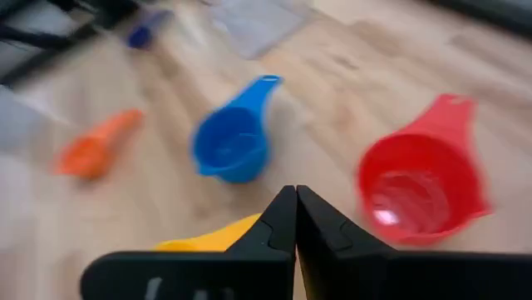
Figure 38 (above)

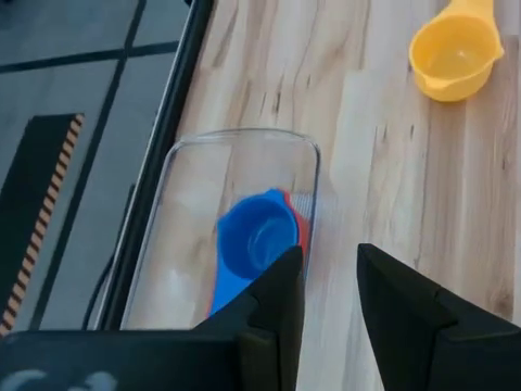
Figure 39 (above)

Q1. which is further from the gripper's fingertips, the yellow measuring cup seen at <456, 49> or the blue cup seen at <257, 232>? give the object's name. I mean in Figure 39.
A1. the yellow measuring cup

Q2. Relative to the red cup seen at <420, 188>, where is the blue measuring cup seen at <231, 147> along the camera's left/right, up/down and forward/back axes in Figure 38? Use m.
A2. left by 0.177 m; up by 0.037 m; forward by 0.079 m

